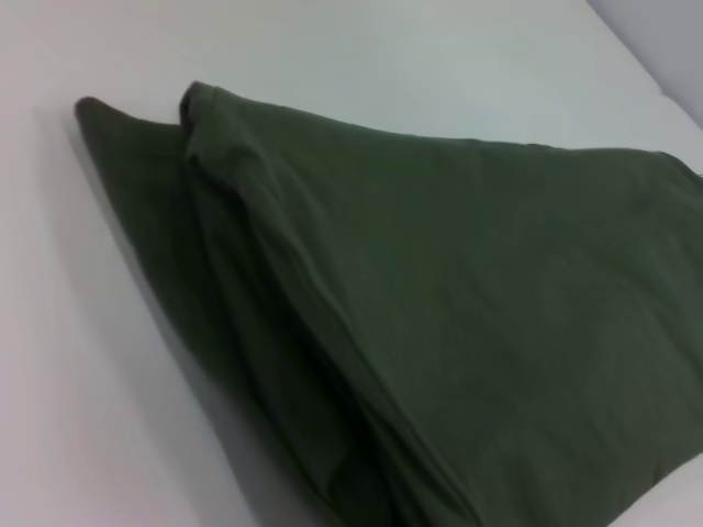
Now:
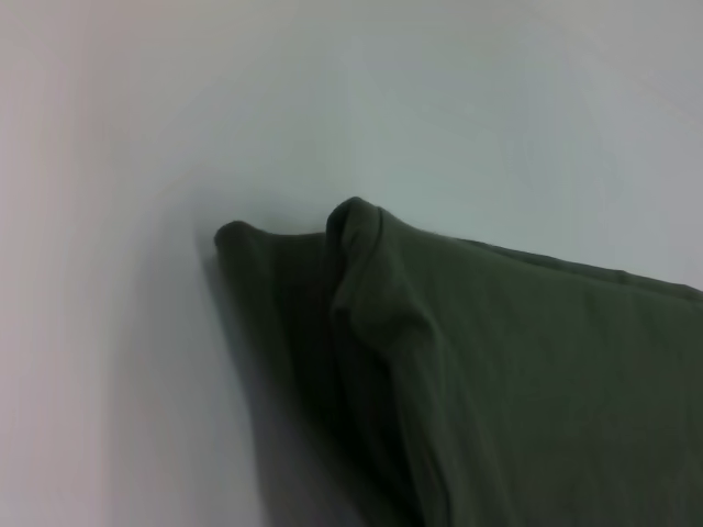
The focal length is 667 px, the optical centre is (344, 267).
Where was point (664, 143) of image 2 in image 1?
[528, 95]
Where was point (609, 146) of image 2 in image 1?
[474, 110]
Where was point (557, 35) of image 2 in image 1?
[400, 26]
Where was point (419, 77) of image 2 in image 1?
[272, 89]
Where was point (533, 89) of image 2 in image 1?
[387, 77]
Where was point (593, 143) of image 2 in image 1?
[458, 110]
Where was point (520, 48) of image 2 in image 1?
[366, 45]
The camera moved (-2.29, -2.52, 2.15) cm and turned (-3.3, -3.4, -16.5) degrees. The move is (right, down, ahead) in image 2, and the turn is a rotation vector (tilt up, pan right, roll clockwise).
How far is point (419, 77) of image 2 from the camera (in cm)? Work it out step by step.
Same point in image 1: (272, 89)
Lens distortion: small
With the camera's turn undone = (272, 89) rotated by (3.3, 3.4, 16.5) degrees = (370, 40)
Disparity in x = 370 - 419 = -49 px
Pixels from centre = 370 - 344 = 26 px
Depth = (focal length · move right - pixels from centre · move ahead) / disparity = (667 · (-2.29) - 26 · 2.15) / (-49) = (-1527.43 - 55.9) / (-49) = -1583.33 / (-49) = 32.3 cm
